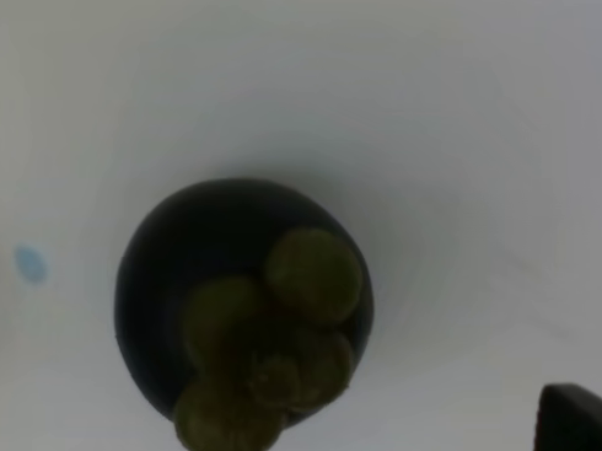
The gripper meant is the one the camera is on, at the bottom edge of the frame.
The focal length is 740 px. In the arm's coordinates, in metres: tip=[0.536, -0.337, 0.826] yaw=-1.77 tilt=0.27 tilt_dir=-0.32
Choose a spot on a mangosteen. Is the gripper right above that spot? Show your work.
Mangosteen: pixel (240, 312)
Going straight down, the gripper lands at: (242, 367)
Error right in the image ≈ 0.000 m
Error up in the image ≈ 0.010 m
Image right, in the arm's axes = (cos(yaw), sin(yaw)) = (cos(-1.77), sin(-1.77)) = (-0.198, -0.980)
Image up, in the arm's axes = (-sin(yaw), cos(yaw)) = (0.980, -0.198)
Move = error right × image right + error up × image up = 0.000 × (-0.198, -0.980) + 0.010 × (0.980, -0.198) = (0.010, -0.002) m
Target = tip + move = (0.536, -0.337) + (0.010, -0.002) = (0.546, -0.339) m
Length of the move = √(0.010² + (-0.002)²) = 0.010 m
Lined up (within 0.02 m)? 0.010 < 0.02, so yes
